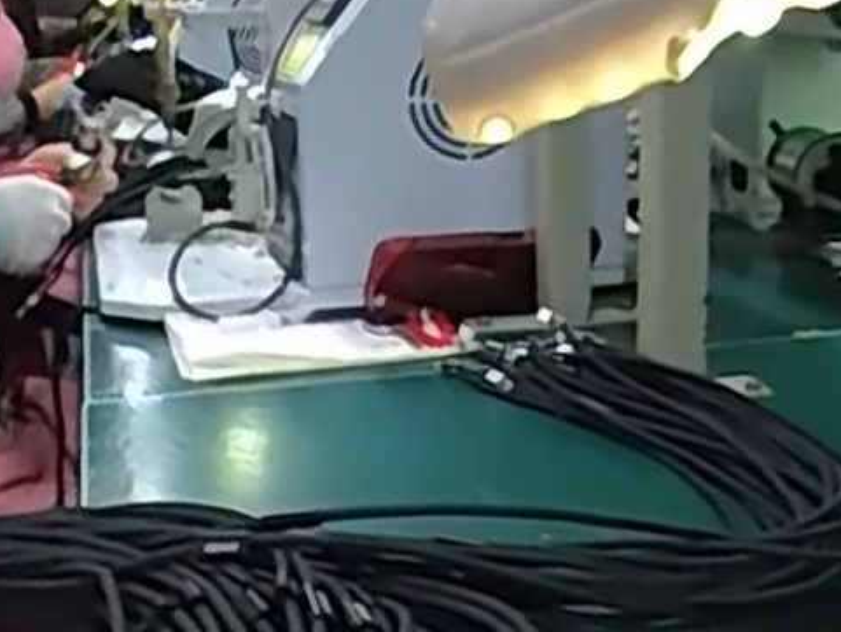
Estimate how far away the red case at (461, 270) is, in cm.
93.3
